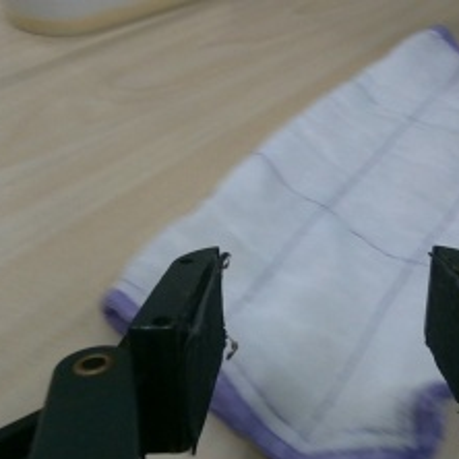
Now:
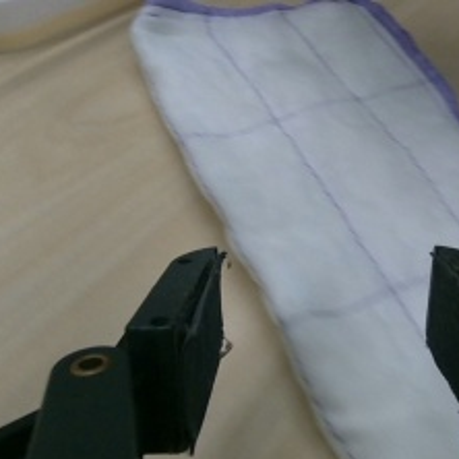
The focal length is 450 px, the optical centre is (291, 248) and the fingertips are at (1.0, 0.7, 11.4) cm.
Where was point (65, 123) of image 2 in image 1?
[108, 86]
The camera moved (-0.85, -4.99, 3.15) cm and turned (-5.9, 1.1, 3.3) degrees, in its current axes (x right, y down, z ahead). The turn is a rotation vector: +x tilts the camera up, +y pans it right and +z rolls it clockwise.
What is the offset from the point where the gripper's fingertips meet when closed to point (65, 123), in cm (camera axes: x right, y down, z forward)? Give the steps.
Match in image 1: (108, 86)
Lens distortion: small
Without the rotation = (108, 86) rotated by (5.9, -1.1, -3.3) degrees = (79, 42)
Parallax in y = 42 - 123 = -81 px
Pixels from centre = 42 - 248 = -206 px
Depth = (focal length · move down - pixels from centre · move ahead) / parallax = (450 · (-4.99) - (-206) · 3.15) / (-81) = (-2245.5 - (-648.9)) / (-81) = -1596.6 / (-81) = 19.7 cm
Right of the camera = (x - centre x) · depth / focal length = (65 - 291) · 19.7 / 450 = -9.9 cm
Down from the camera = (y - centre y) · depth / focal length = (123 - 248) · 19.7 / 450 = -5.5 cm
Offset = (right, down, depth) - fingertips = (-9.9, -5.5, 19.7) - (1.0, 0.7, 11.4) = (-10.9, -6.2, 8.3) cm
Between the fingers? no
